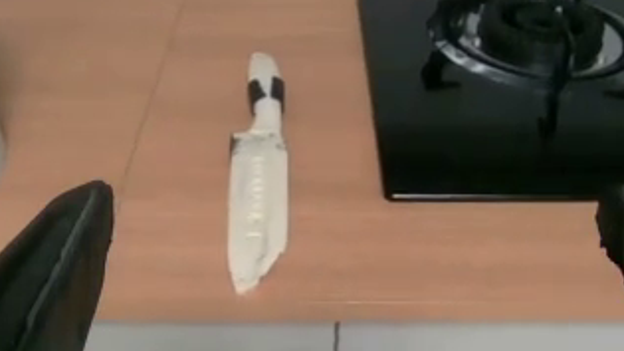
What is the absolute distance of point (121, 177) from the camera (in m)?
0.444

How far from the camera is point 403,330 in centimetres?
38.4

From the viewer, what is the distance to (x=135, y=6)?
0.619m

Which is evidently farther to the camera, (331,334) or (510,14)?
(510,14)

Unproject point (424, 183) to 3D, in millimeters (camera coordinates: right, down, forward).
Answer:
(76, 5, 438)

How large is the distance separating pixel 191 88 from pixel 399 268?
236 mm

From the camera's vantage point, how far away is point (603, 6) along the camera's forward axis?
2.003 feet

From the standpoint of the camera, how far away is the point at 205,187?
438 mm

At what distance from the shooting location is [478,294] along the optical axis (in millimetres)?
376

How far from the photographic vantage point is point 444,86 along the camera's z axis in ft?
1.706

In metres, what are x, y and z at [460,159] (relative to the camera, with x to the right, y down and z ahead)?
(0.104, -0.011, 0.455)

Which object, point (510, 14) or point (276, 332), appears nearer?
point (276, 332)

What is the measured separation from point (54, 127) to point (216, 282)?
19.5 cm

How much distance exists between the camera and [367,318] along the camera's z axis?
37.6cm

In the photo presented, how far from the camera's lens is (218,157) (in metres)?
0.460

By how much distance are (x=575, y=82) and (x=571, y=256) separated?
0.183 metres

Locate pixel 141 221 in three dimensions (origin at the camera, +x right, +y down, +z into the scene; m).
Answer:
(-0.110, 0.029, 0.415)

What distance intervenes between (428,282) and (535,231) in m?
0.086

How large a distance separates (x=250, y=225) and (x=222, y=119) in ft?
0.389

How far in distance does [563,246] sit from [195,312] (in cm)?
23.2
